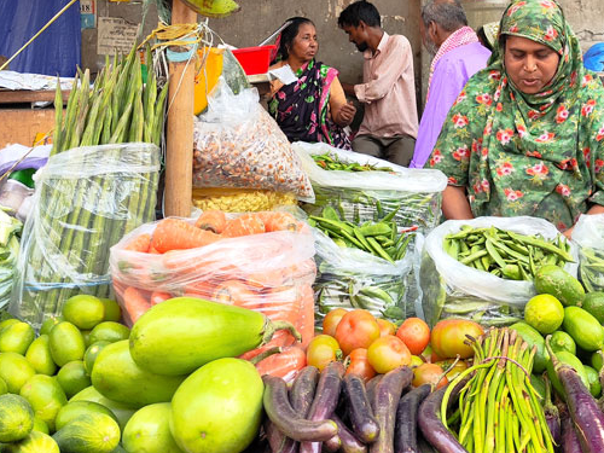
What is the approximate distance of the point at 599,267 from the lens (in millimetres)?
2348

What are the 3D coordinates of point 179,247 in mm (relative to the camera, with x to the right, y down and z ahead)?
(-351, 58, 2231)

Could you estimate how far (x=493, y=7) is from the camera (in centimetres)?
642

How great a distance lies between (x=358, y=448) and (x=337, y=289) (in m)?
1.08

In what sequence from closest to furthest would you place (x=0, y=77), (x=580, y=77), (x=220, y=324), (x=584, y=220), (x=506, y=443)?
(x=506, y=443)
(x=220, y=324)
(x=584, y=220)
(x=580, y=77)
(x=0, y=77)

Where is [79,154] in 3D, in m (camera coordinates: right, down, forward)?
(-0.73, -0.24, 2.56)

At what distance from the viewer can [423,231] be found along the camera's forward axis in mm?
2968

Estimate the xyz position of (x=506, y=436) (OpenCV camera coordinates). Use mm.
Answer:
(454, 466, 1597)

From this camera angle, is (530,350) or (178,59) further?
(178,59)

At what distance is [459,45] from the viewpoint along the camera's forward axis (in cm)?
536

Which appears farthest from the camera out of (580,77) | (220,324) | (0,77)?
(0,77)

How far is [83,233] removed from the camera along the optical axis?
8.45ft

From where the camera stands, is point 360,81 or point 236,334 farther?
point 360,81

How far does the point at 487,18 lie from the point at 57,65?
3.96m

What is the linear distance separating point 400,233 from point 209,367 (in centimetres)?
135

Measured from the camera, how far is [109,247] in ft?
8.58

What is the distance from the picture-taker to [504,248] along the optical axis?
248cm

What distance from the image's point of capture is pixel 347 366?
83.5 inches

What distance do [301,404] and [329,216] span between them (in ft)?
4.39

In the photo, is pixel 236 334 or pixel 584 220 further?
pixel 584 220

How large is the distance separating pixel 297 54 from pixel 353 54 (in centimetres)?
125

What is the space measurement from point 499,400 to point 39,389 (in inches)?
44.7

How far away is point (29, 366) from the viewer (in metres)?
2.11
